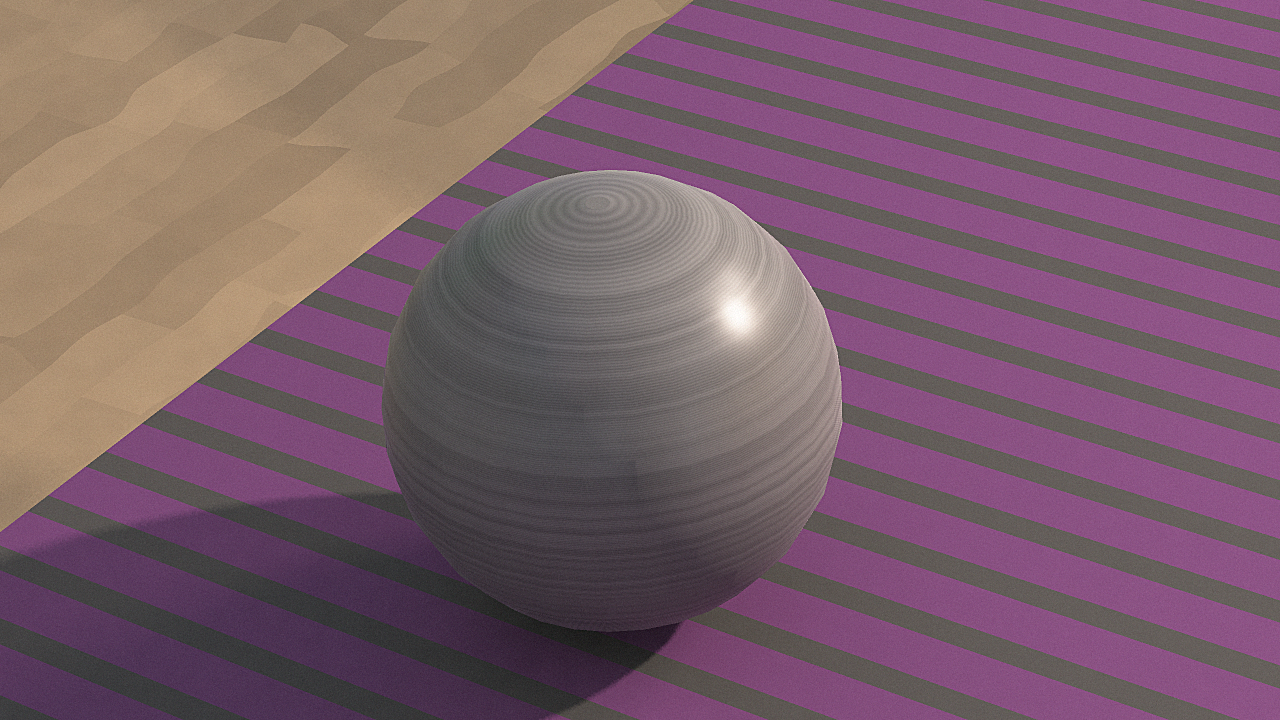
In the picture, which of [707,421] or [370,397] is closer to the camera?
[707,421]

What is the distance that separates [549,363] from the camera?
1.477 ft

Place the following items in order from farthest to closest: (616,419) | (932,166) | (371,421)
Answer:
(932,166) → (371,421) → (616,419)

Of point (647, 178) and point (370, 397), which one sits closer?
point (647, 178)

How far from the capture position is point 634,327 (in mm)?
451

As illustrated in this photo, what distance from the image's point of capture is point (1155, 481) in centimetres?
51.5

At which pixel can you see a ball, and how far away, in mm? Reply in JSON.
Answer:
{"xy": [612, 401], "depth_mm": 449}

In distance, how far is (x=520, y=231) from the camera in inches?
18.21

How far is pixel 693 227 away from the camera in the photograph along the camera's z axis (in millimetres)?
463

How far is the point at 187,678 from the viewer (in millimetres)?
488

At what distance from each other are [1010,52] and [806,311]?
17.9 centimetres

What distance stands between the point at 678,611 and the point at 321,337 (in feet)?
0.38

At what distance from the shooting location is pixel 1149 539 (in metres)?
0.50

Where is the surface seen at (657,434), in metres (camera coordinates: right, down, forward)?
(0.002, 0.010, 0.450)

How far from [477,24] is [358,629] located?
1.67 meters

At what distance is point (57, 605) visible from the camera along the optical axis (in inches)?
19.85

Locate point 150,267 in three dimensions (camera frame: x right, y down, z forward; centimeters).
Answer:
(-28.2, -5.3, 191.0)

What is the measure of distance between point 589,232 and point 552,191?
1.3 cm
